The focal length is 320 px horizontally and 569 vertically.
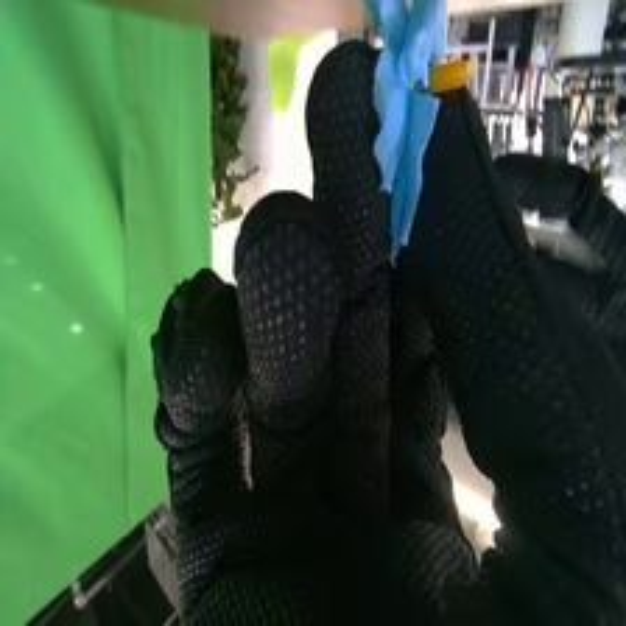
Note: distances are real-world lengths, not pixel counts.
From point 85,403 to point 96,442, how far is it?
102 mm

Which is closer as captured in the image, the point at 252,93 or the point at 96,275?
the point at 96,275

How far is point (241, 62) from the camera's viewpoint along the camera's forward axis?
2.440 metres

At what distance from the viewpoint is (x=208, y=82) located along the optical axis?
127.7cm

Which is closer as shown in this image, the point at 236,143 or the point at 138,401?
the point at 138,401

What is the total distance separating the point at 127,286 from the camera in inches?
45.25

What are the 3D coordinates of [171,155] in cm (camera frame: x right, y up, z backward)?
(-55.2, 33.6, -120.3)

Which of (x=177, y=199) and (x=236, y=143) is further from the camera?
(x=236, y=143)

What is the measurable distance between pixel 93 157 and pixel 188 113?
347 millimetres

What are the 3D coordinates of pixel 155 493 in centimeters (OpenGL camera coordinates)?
(-69.5, -44.3, -135.5)

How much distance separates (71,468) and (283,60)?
91.49 inches

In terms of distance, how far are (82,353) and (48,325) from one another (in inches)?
4.34

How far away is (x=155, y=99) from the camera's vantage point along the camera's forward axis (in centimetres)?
113.2

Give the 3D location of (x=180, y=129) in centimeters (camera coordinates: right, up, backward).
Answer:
(-52.6, 39.5, -121.6)

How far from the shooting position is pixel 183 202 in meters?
1.262

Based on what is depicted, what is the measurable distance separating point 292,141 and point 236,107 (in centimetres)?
63.6

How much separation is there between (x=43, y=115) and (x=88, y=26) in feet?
0.664

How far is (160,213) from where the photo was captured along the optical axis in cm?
120.3

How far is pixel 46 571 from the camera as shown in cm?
108.9

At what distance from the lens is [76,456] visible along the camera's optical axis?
3.637ft

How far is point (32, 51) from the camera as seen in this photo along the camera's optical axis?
2.862 ft
